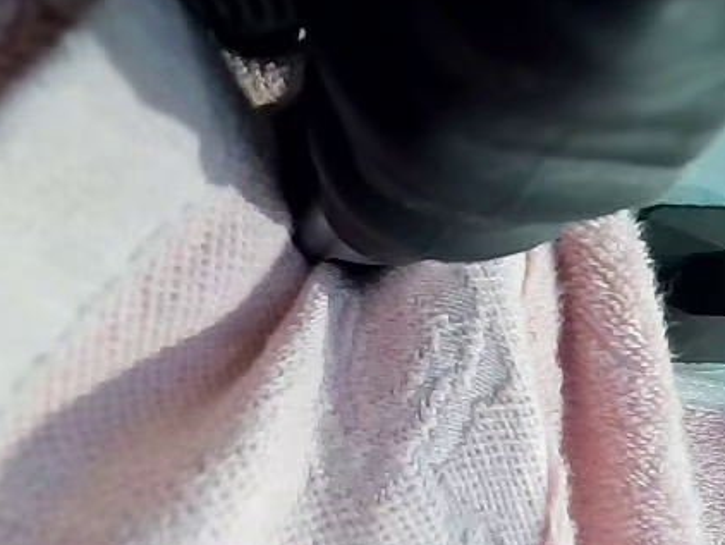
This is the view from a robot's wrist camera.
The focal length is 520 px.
1. Quick one: depth of point (383, 442)? Roughly is fine.
Depth: 8 centimetres.
2. Roughly how far is point (617, 355) from point (481, 310) in the actual scene? Roughly is fine.
Approximately 3 centimetres.
3. What distance separates point (385, 234) from the camera? Roughly is fine.
Maybe 7 centimetres.
